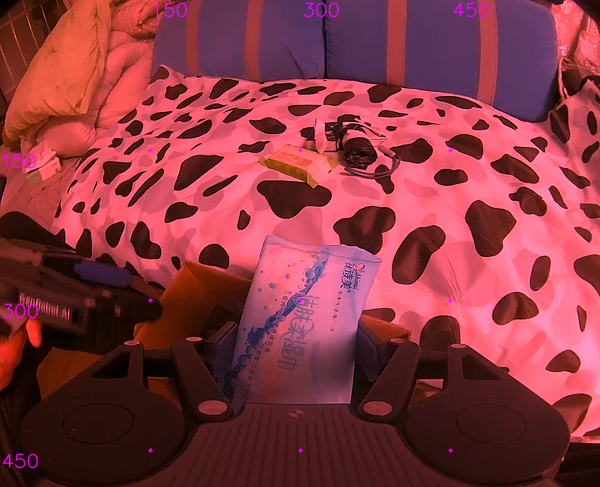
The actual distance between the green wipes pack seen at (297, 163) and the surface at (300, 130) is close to 146 millimetres.
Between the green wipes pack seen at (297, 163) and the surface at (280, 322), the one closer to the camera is the surface at (280, 322).
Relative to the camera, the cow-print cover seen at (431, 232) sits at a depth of 291 millimetres.
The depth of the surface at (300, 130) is 483 millimetres.
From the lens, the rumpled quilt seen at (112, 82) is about 598 millimetres away.
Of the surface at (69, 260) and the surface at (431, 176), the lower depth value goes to the surface at (69, 260).
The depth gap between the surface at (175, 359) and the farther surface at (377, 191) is 268 millimetres.
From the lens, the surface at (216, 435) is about 47 millimetres away.
